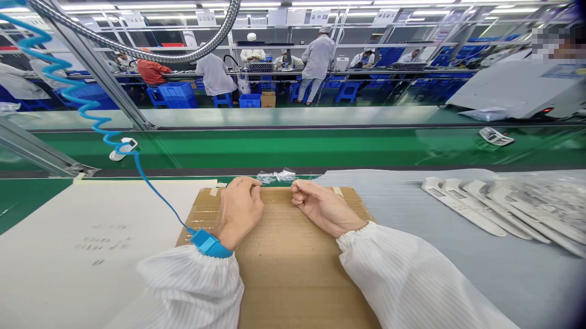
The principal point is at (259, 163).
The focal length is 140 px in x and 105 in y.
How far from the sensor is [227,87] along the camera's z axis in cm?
286.5

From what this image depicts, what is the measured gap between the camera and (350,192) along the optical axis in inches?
13.08

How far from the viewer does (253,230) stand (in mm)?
259

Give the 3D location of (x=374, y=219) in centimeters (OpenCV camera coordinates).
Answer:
(22.4, 14.6, 27.8)

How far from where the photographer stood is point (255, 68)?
2977 mm

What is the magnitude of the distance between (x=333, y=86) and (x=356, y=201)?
5.155m

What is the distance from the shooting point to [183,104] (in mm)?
3059

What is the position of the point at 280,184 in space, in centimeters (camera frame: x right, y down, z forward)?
(5.1, 7.1, 36.0)

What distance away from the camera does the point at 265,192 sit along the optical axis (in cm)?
32.8

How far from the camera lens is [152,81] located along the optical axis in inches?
123.02

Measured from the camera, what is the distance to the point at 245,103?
2761mm

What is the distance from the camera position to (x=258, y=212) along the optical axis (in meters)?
0.239

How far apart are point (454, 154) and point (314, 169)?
1.316m

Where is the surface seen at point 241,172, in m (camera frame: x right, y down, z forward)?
(-0.048, 0.034, 0.383)

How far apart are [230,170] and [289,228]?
23.3cm
